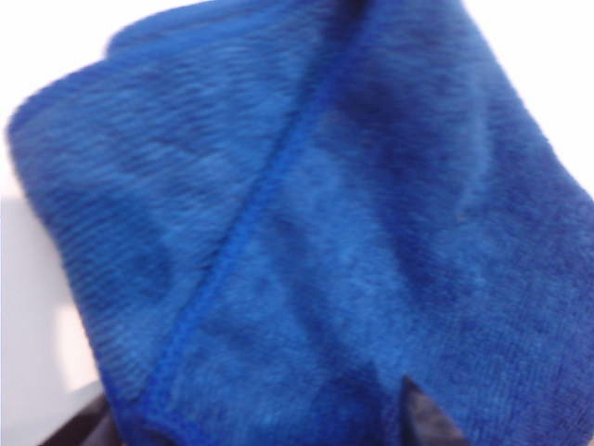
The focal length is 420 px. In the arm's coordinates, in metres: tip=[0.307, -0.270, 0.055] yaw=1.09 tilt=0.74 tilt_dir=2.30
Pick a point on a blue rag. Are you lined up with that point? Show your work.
Blue rag: at (325, 232)
Going straight down, the gripper lands at: (252, 382)
Gap right in the picture ≈ 0.018 m
Gap up in the picture ≈ 0.039 m
Picture right, in the arm's axes = (cos(yaw), sin(yaw)) = (cos(1.09), sin(1.09)) = (0.462, 0.887)
Picture up, in the arm's axes = (-sin(yaw), cos(yaw)) = (-0.887, 0.462)
Move = gap right × picture right + gap up × picture up = 0.018 × (0.462, 0.887) + 0.039 × (-0.887, 0.462) = (-0.026, 0.034) m
Target = tip + move = (0.307, -0.270) + (-0.026, 0.034) = (0.281, -0.236) m
Length of the move = √((-0.026)² + 0.034²) = 0.043 m
Lined up (within 0.02 m)? 0.043 ≥ 0.02, so no
